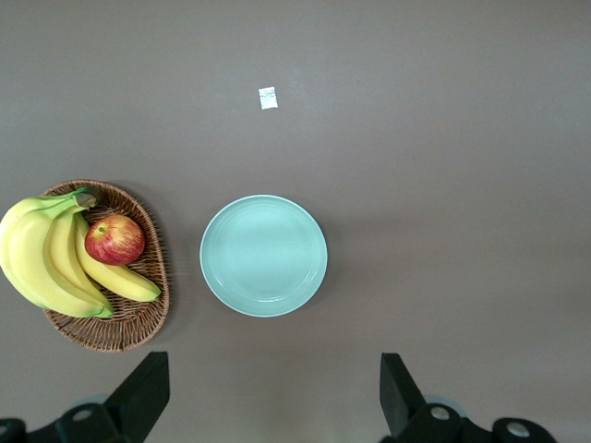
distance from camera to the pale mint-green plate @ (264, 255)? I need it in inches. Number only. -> 22.8
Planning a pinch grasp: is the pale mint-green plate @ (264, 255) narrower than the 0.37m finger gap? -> yes
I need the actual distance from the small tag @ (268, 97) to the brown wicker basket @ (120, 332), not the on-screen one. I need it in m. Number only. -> 0.447
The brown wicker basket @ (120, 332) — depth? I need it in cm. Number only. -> 58.6
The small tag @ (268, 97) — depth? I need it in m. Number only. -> 0.530
